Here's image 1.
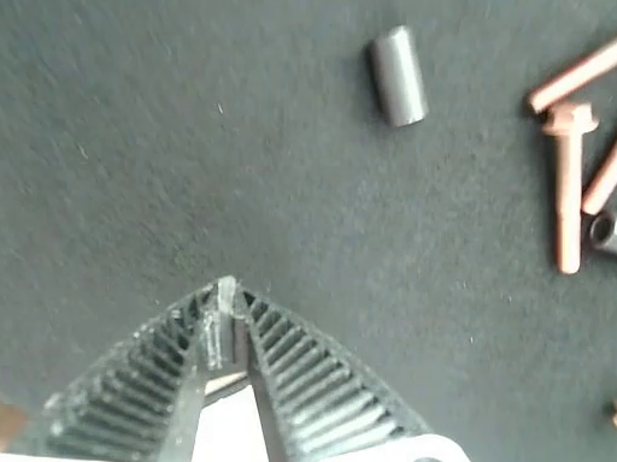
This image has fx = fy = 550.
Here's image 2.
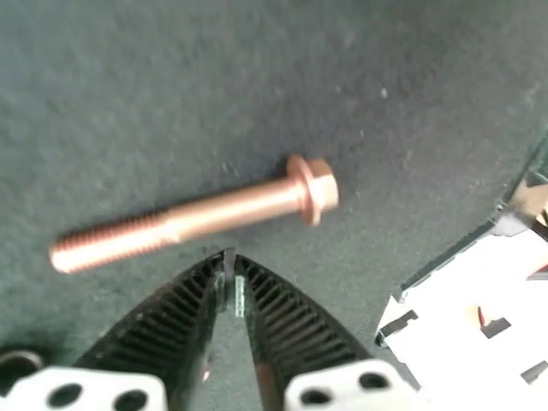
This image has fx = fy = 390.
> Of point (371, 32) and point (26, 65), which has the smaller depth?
point (26, 65)
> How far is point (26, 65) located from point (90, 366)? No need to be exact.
approximately 62 mm
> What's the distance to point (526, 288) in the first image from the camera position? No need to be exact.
approximately 256 mm
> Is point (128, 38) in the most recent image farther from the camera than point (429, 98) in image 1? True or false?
false
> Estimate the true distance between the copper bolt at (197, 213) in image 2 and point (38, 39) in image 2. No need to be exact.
approximately 59 mm
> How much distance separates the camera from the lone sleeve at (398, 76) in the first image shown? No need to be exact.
approximately 223 mm
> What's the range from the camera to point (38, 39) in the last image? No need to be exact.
approximately 75 mm
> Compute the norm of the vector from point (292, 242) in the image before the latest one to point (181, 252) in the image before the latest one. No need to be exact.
approximately 51 mm
